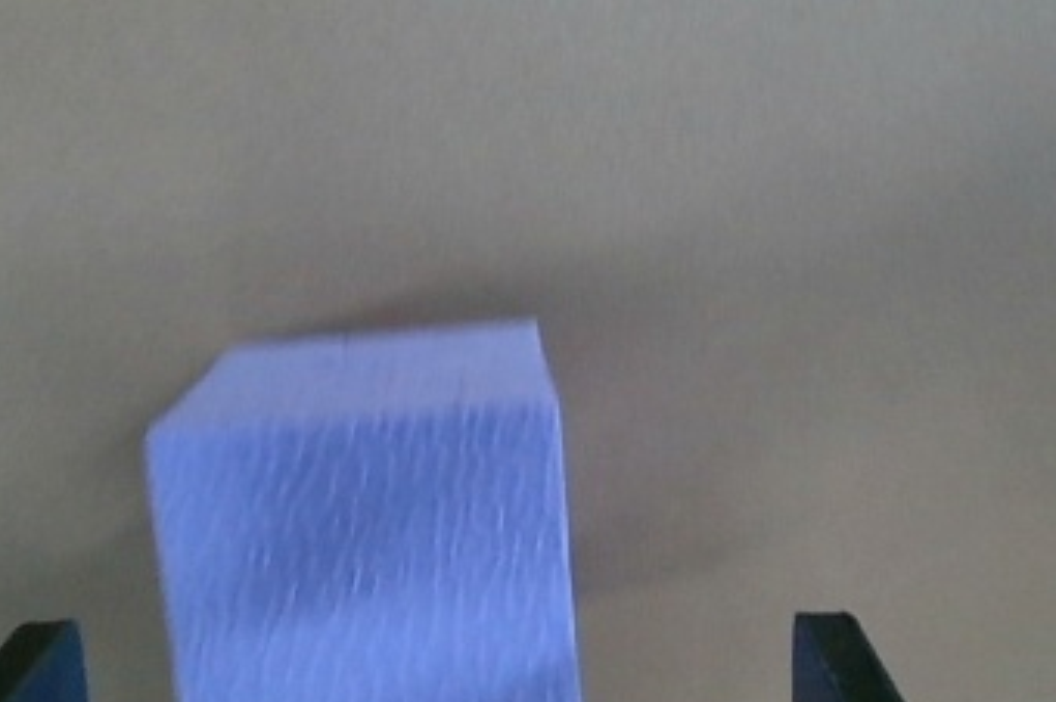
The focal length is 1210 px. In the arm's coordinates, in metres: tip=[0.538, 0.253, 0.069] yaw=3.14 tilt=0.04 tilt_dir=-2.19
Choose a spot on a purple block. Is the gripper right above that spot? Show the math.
Purple block: pixel (358, 489)
Where the gripper would land: (443, 604)
Offset right in the image ≈ -0.012 m
Offset up in the image ≈ 0.018 m
Image right, in the arm's axes = (cos(yaw), sin(yaw)) = (cos(3.14), sin(3.14)) = (-1.000, 0.002)
Image up, in the arm's axes = (-sin(yaw), cos(yaw)) = (-0.002, -1.000)
Move = offset right × image right + offset up × image up = -0.012 × (-1.000, 0.002) + 0.018 × (-0.002, -1.000) = (0.012, -0.018) m
New position = tip + move = (0.538, 0.253) + (0.012, -0.018) = (0.550, 0.235) m
Distance to move = √(0.012² + (-0.018)²) = 0.022 m
Lined up (within 0.02 m)? 0.022 ≥ 0.02, so no
